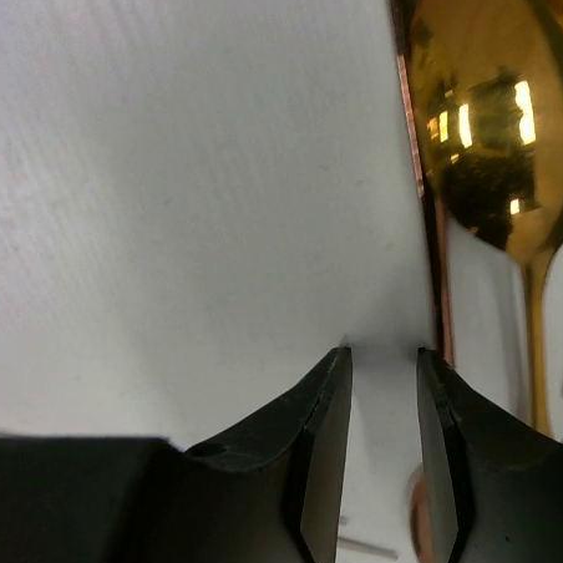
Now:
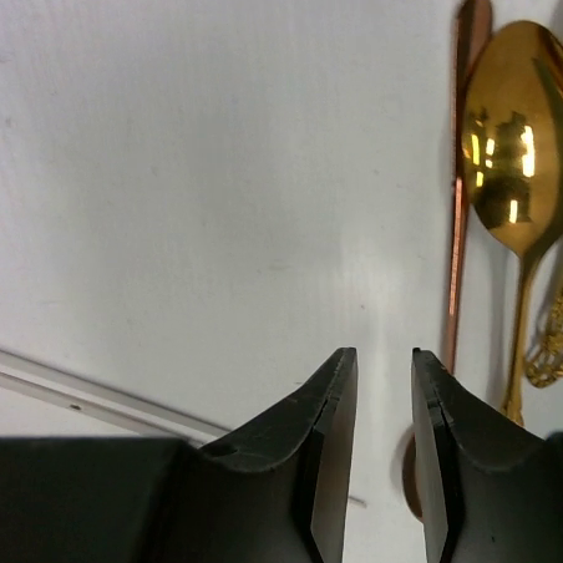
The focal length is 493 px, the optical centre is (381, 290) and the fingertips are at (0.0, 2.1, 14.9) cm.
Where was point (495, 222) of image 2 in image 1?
[484, 219]
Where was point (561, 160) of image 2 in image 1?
out of view
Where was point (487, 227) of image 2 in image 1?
[473, 229]
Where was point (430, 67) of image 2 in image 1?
[367, 19]
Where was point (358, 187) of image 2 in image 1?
[303, 191]
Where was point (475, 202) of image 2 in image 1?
[452, 195]
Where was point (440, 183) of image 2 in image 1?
[408, 174]
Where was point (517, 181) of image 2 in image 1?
[511, 158]
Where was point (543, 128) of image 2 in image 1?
[541, 79]
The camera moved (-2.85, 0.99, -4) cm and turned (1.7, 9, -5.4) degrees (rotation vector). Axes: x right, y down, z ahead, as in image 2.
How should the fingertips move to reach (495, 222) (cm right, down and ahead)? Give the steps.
Same point in image 1: (484, 219)
Lens distortion: small
Without the rotation = (484, 219) rotated by (-1.7, -9, 5.4) degrees = (410, 241)
Shift in x = 410 − 495 = -85 px
Pixels from centre = 410 − 381 = 29 px
Depth = (focal length × move right − pixels from centre × move ahead) / shift = (493 × (-2.85) − 29 × (-4)) / (-85) = (-1405.05 − (-116)) / (-85) = -1289.05 / (-85) = 15.2 cm
Right of the camera = (x − centre x) × depth / focal length = (495 − 381) × 15.2 / 493 = 3.5 cm
Down from the camera = (y − centre y) × depth / focal length = (222 − 290) × 15.2 / 493 = -2.1 cm
Offset = (right, down, depth) − fingertips = (3.5, -2.1, 15.2) − (0.0, 2.1, 14.9) = (3.5, -4.2, 0.3) cm
Between the fingers? no
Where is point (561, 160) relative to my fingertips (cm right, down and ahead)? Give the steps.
Same point in image 1: out of view, so can't triangulate
Depth ≈ 15.2 cm
Right of the camera = (x − centre x) × depth / focal length = (561 − 381) × 15.2 / 493 = 5.5 cm
Down from the camera = (y − centre y) × depth / focal length = (160 − 290) × 15.2 / 493 = -4.0 cm
Offset = (right, down, depth) − fingertips = (5.5, -4.0, 15.2) − (0.0, 2.1, 14.9) = (5.5, -6.1, 0.3) cm
Between the fingers? no
